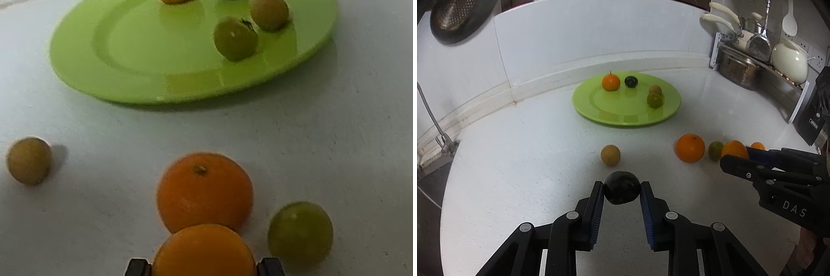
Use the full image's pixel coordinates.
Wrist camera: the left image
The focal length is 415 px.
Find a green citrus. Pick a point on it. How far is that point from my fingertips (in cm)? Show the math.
Where the fingertips would meet: at (207, 271), depth ~ 12.9 cm
Green citrus: at (300, 233), depth ~ 15.1 cm
Ahead = object depth - fingertip depth = 15.1 - 12.9 = 2.2 cm
Right of the fingertips ~ 3.5 cm
Down from the fingertips ~ -0.8 cm
Total distance = sqrt(ahead**2 + right**2 + down**2) = sqrt(2.2**2 + 3.5**2 + (-0.8)**2) = 4.2 cm
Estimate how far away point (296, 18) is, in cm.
27.4
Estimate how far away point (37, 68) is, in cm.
30.9
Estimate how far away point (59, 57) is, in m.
0.28
